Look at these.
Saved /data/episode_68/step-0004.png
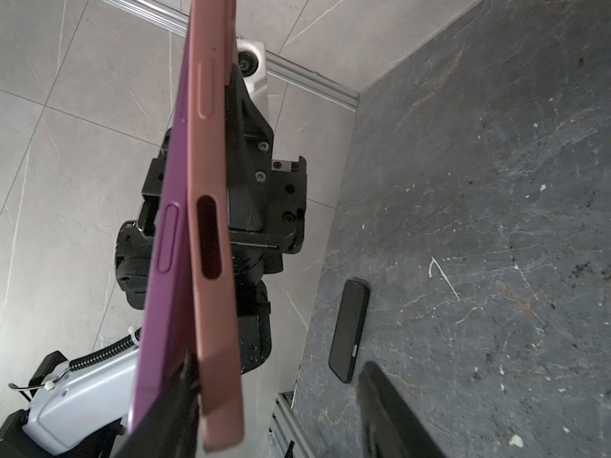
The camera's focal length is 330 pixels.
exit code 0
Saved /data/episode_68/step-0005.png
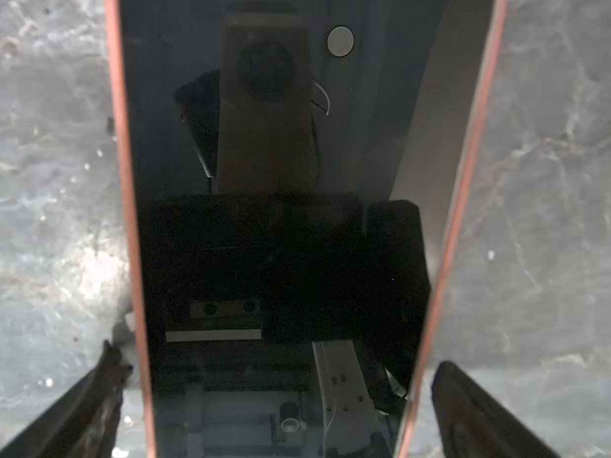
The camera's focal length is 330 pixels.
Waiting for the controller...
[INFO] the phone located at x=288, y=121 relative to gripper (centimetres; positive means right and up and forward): 0.3, 6.5, 1.5
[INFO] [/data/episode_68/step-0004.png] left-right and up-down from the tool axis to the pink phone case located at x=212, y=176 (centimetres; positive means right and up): -1.7, 4.9
